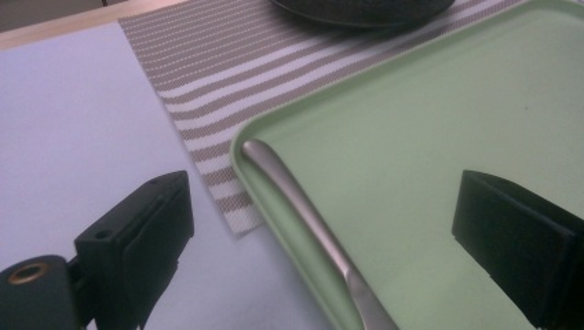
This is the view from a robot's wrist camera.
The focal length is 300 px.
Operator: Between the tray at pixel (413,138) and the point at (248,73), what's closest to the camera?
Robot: tray at pixel (413,138)
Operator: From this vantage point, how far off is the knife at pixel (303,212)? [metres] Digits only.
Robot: 0.177
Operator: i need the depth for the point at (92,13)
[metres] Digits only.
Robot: 0.378
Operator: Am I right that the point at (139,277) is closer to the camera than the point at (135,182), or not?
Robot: Yes
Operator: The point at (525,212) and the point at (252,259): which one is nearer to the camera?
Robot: point at (525,212)
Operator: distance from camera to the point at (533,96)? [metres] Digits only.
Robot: 0.233
